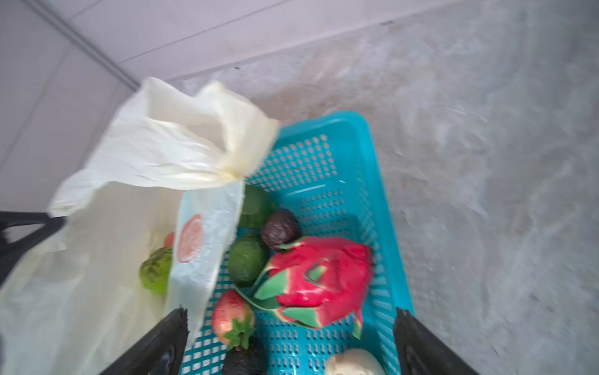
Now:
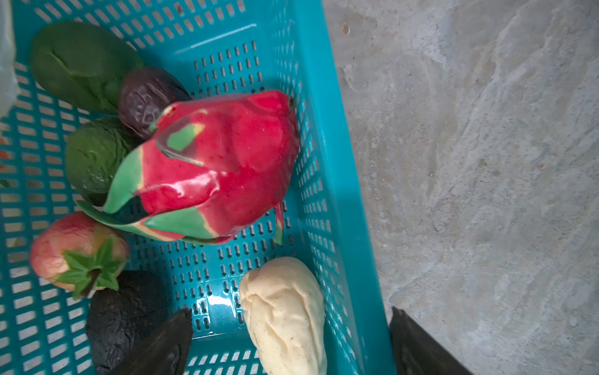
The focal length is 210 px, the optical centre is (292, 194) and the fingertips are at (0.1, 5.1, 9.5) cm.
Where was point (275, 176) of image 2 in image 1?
[359, 293]
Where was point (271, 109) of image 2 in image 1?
[360, 256]
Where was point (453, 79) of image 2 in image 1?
[494, 227]
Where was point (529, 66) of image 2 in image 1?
[564, 224]
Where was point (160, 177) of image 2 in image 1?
[297, 288]
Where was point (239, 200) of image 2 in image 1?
[337, 306]
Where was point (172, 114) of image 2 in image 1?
[301, 248]
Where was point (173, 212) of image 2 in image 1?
[299, 308]
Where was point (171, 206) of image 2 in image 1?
[297, 304]
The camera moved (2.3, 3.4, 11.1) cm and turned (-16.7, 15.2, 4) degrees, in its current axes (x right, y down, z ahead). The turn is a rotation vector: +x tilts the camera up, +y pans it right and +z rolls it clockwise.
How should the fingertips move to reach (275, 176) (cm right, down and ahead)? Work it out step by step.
Same point in image 1: (359, 293)
Lens distortion: small, but non-square pixels can throw off triangulation
Depth ≈ 12.8 cm
Right of the camera = (x - centre x) · depth / focal length = (275 - 292) · 12.8 / 210 = -1.0 cm
Down from the camera = (y - centre y) · depth / focal length = (176 - 194) · 12.8 / 210 = -1.1 cm
Offset = (right, down, depth) - fingertips = (-1.0, -1.1, 12.8) - (0.1, 5.1, 9.5) = (-1.1, -6.2, 3.3) cm
Between the fingers? no
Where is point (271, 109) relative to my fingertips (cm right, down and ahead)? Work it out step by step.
Same point in image 1: (360, 256)
Lens distortion: small, but non-square pixels can throw off triangulation
Depth ≈ 11.8 cm
Right of the camera ≈ -1.2 cm
Down from the camera ≈ -4.4 cm
Offset = (right, down, depth) - fingertips = (-1.2, -4.4, 11.8) - (0.1, 5.1, 9.5) = (-1.3, -9.5, 2.3) cm
Between the fingers? no
